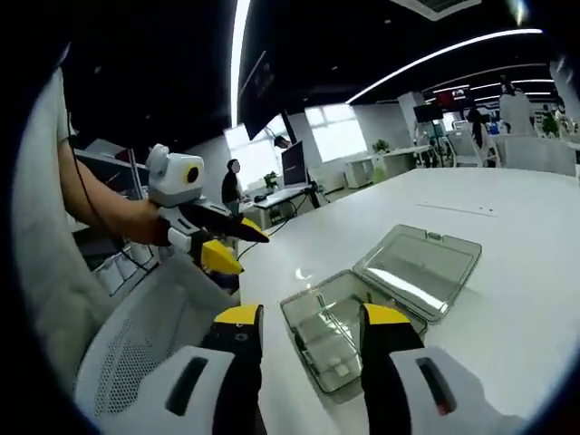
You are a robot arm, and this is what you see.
The range from the camera to the spot at pixel (x=406, y=287) is 21 centimetres.
Measured in 3D, the distance from the spot at pixel (x=166, y=167) to the box seen at (x=349, y=331) is 32 centimetres.
Along the camera's viewing axis, the box seen at (x=349, y=331) is 22 centimetres out.
